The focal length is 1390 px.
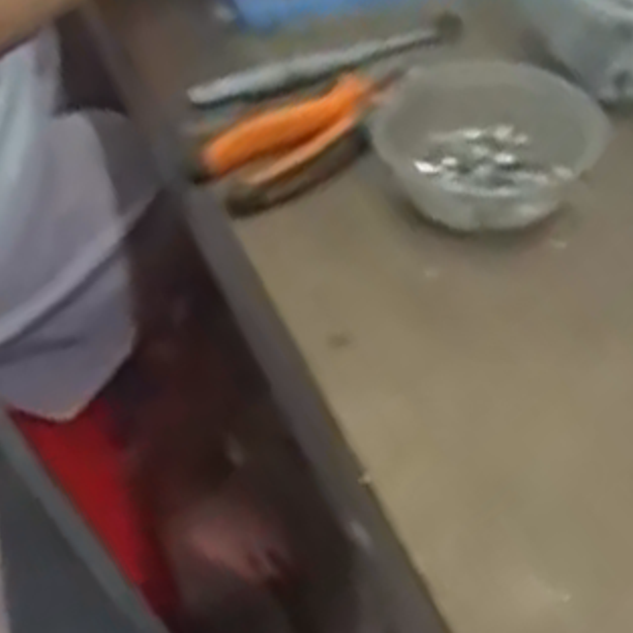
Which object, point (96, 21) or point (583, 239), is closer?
point (583, 239)

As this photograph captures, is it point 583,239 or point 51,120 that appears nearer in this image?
point 583,239

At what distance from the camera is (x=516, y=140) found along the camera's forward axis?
28.97 inches

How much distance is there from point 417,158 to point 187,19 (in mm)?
240

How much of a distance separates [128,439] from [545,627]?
833mm

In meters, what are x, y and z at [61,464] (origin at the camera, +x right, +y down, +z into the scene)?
(-0.235, 0.136, 1.288)

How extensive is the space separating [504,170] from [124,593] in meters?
0.414

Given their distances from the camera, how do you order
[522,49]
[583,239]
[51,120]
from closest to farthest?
[583,239]
[522,49]
[51,120]

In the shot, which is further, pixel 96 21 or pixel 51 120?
pixel 51 120

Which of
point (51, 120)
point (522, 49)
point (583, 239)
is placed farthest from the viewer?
point (51, 120)

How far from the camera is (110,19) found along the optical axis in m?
0.876

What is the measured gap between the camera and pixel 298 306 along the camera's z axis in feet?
2.146

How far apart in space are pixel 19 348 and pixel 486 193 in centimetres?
45.6

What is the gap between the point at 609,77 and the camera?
76.2cm

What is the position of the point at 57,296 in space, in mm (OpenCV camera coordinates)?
(-184, -14, 992)

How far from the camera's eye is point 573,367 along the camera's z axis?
0.614m

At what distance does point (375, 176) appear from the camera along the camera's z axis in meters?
0.727

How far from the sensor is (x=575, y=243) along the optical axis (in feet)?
2.286

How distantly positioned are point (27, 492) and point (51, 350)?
22.0cm

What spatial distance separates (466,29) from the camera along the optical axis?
83.8 centimetres

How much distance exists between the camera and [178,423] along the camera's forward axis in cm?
130.3

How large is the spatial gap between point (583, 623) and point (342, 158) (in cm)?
30.6

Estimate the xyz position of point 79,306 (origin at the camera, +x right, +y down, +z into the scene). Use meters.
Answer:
(-0.170, -0.007, 1.005)
